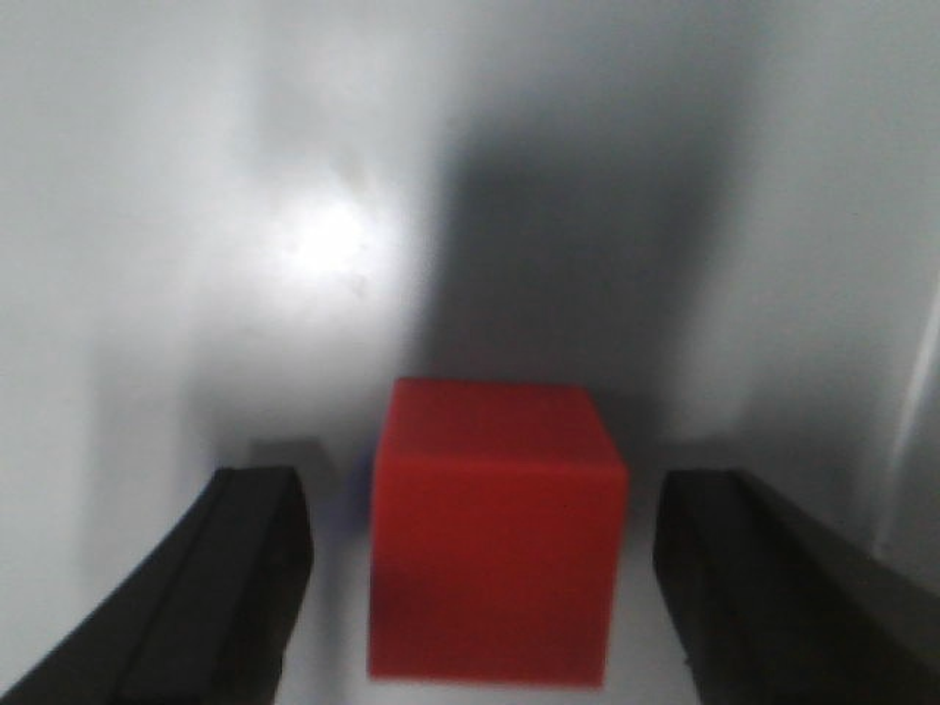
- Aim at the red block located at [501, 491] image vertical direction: up
